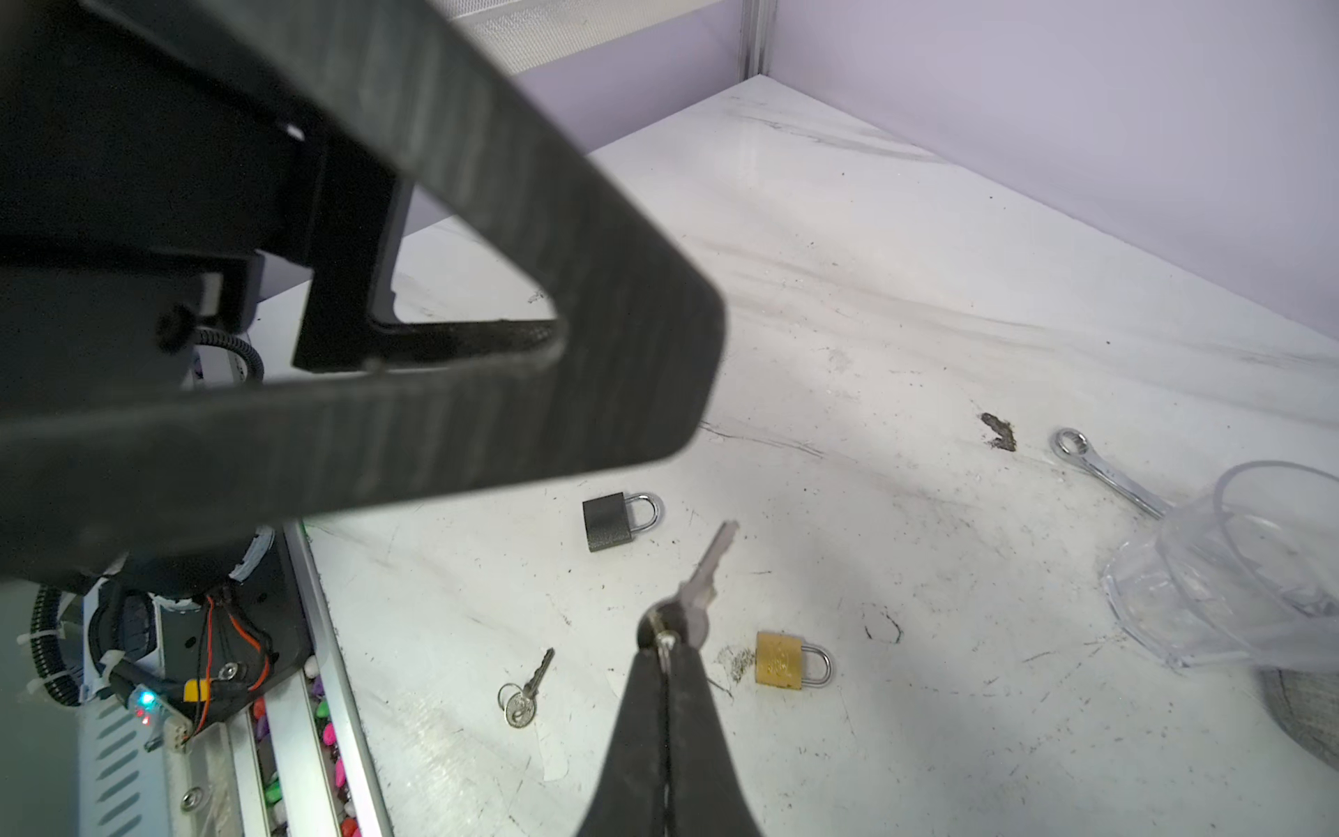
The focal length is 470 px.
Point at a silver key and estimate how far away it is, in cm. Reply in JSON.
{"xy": [518, 710], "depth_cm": 26.1}
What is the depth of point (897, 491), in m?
0.322
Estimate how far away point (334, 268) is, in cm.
10.5
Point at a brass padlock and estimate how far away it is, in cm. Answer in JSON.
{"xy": [778, 669], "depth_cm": 25.7}
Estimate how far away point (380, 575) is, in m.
0.307
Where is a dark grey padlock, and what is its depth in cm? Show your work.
Location: (611, 530)
Opposite edges: (586, 527), (661, 507)
Span in the image = √((661 - 586)² + (527 - 507)²) = 78 px
Actual span ≈ 5.3 cm
Depth = focal length · actual span / span in the image = 470 · 5.3 / 78 = 31.9 cm
